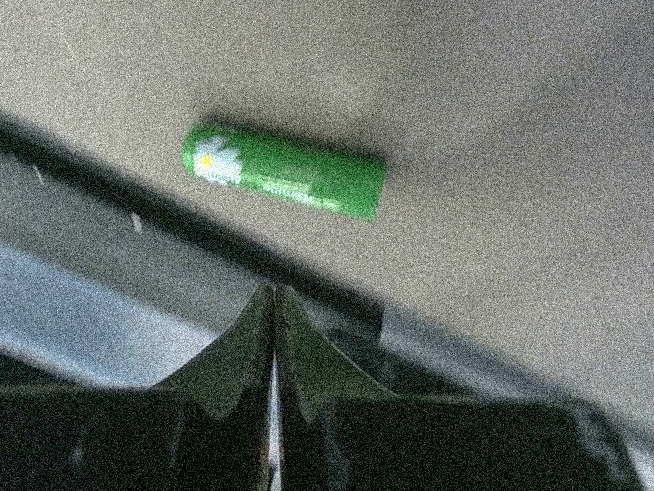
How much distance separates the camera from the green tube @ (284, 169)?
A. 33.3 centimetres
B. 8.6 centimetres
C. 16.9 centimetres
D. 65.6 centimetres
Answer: C.
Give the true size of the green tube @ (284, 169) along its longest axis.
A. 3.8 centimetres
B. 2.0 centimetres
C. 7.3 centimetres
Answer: C.
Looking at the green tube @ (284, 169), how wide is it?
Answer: 2.3 centimetres
